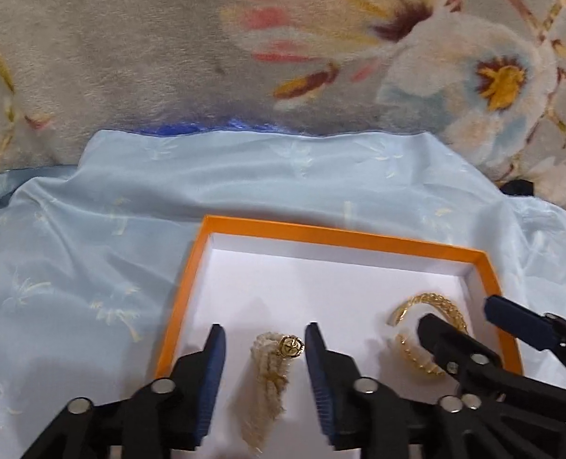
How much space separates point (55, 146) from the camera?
0.720ft

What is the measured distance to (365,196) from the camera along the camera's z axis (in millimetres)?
212

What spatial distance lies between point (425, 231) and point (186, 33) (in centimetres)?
24.0

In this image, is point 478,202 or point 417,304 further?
point 478,202

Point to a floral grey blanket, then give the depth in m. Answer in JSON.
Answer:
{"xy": [264, 43], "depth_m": 0.192}

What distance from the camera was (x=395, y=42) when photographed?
0.619ft

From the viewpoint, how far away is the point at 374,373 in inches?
5.86

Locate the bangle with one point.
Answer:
(451, 311)

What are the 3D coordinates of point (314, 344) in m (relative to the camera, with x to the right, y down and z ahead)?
(0.012, 0.043, 0.104)

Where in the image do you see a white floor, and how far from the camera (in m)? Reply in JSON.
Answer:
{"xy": [336, 295], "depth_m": 0.180}

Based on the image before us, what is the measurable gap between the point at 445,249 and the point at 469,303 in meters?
0.05

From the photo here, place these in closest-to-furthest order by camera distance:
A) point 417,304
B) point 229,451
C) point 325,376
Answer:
point 325,376
point 229,451
point 417,304

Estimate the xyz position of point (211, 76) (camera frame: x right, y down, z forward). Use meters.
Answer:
(-0.057, -0.128, 0.211)

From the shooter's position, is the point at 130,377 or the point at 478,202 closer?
the point at 130,377

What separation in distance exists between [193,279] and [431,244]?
0.510ft

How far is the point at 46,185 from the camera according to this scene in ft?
0.68

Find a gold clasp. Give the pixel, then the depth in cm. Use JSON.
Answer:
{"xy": [291, 346], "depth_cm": 15.0}

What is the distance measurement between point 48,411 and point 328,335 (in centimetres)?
17.7

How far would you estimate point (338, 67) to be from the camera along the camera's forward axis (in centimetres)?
21.0

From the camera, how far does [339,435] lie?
0.06 meters

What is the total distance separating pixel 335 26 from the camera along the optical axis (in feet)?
0.59
